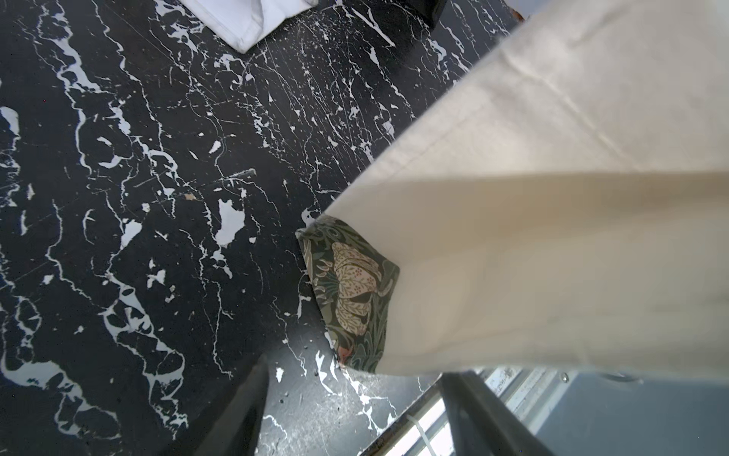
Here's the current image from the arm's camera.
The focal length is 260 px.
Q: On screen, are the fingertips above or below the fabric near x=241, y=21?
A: below
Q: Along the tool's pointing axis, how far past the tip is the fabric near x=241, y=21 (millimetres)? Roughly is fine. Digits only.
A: 282
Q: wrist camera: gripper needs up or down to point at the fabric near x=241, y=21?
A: up
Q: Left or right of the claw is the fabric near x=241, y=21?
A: left
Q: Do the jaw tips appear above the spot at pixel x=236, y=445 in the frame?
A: yes
